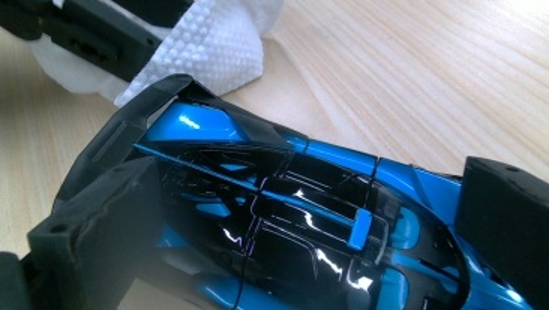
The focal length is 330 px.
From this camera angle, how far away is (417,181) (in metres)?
0.101

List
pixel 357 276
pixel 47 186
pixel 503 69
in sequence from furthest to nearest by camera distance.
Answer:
pixel 503 69, pixel 47 186, pixel 357 276

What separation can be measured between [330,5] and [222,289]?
0.174 metres

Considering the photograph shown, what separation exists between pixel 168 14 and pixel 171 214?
10.1 cm

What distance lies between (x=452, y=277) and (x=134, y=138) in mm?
105

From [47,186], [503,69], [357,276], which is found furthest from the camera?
[503,69]

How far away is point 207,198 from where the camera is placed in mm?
96

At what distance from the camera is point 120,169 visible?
0.074m

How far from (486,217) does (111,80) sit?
14.3cm

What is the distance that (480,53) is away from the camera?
0.547 ft

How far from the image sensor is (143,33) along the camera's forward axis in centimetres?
12.0

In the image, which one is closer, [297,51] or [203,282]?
[203,282]

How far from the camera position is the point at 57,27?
0.369 feet

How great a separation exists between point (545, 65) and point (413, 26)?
67mm

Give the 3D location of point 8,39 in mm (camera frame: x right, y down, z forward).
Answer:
(-161, -70, 197)

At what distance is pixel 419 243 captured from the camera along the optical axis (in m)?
0.092

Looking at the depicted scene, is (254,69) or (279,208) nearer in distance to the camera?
(279,208)

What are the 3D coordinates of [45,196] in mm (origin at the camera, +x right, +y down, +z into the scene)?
(-95, 17, 136)

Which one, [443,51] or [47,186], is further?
[443,51]

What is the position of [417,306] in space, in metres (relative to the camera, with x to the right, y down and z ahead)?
(0.037, 0.039, 0.083)

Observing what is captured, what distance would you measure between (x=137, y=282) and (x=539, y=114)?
0.593 feet

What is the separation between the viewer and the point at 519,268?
7.0 cm

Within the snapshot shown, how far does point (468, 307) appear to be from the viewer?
0.274ft
